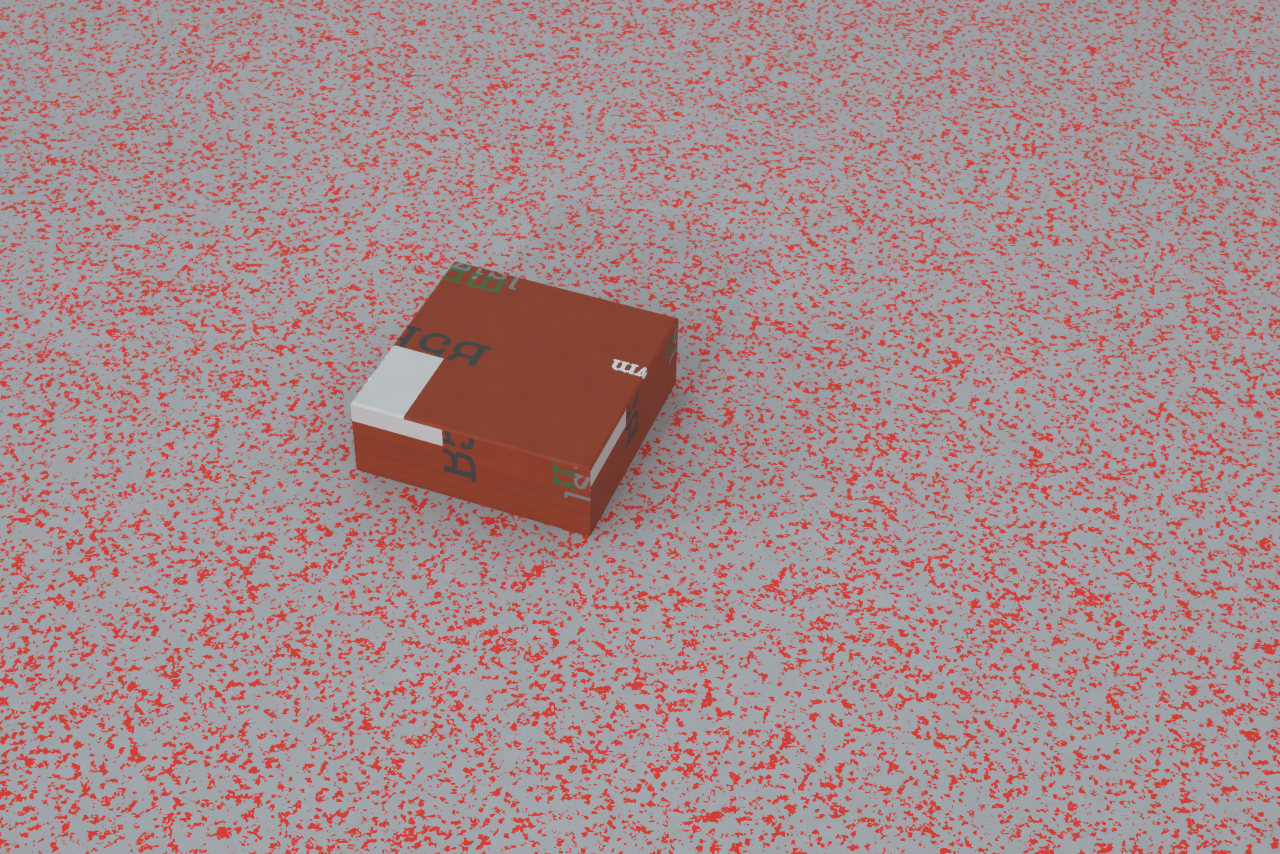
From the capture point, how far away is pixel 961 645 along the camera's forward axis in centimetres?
60.2

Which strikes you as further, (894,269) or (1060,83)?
(1060,83)

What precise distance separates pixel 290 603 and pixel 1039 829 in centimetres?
22.2

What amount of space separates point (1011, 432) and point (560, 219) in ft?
0.604

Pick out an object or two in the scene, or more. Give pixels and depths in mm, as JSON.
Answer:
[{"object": "box", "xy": [517, 397], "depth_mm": 634}]

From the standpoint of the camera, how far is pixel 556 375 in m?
0.642

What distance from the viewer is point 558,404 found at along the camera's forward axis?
0.632 m

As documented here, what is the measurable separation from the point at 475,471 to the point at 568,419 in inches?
1.28

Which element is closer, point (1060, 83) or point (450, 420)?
point (450, 420)

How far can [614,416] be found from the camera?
0.629 meters

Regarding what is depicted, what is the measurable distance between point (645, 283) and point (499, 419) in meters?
0.116

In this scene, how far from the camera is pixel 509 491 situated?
630 millimetres

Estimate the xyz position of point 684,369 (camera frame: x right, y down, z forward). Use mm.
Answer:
(15, -19, 690)

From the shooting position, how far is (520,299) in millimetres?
669

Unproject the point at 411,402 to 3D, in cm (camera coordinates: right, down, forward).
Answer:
(-6.9, -0.7, 63.1)

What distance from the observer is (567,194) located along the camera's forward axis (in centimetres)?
76.0

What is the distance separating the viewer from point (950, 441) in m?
0.666

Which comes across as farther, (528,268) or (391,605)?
(528,268)
